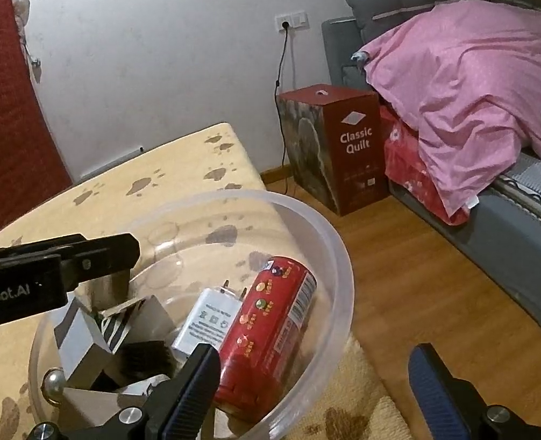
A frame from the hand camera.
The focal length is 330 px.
<question>Depth estimate for the point at (229,161), please. (Unit: inches)</question>
<answer>Maybe 16.5 inches.</answer>
<question>Depth estimate for the point at (467,184), please. (Unit: inches)</question>
<answer>Maybe 36.5 inches.</answer>
<question>Depth estimate for the point at (301,349), please. (Unit: inches)</question>
<answer>Maybe 6.7 inches.</answer>
<question>Depth estimate for the point at (112,299), please. (Unit: inches)</question>
<answer>Maybe 8.0 inches.</answer>
<question>Depth estimate for the point at (207,285), please. (Unit: inches)</question>
<answer>Maybe 9.2 inches.</answer>
<question>Depth estimate for the point at (264,289), please. (Unit: inches)</question>
<answer>Maybe 6.8 inches.</answer>
